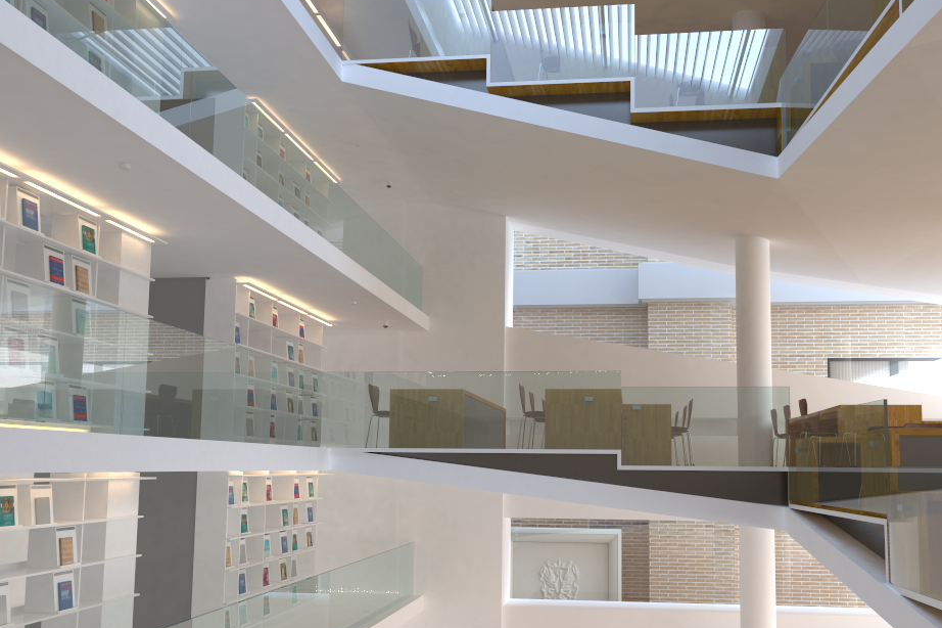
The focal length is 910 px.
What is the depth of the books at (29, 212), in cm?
640.2
